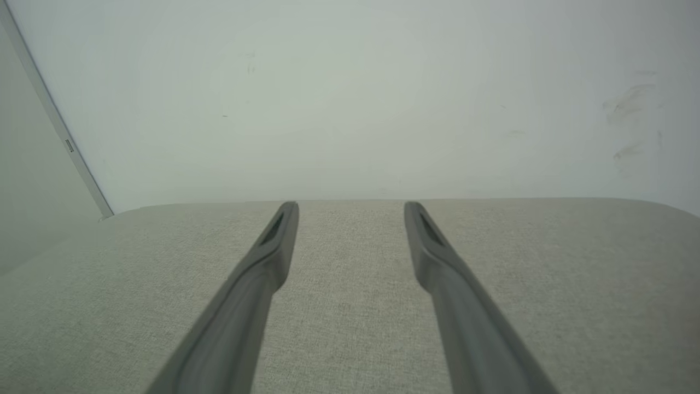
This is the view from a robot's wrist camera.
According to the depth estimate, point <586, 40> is 0.437 meters from the camera.
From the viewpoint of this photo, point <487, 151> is 0.552 meters away.
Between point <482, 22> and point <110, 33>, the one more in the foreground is point <482, 22>.
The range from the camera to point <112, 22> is 0.640 meters.
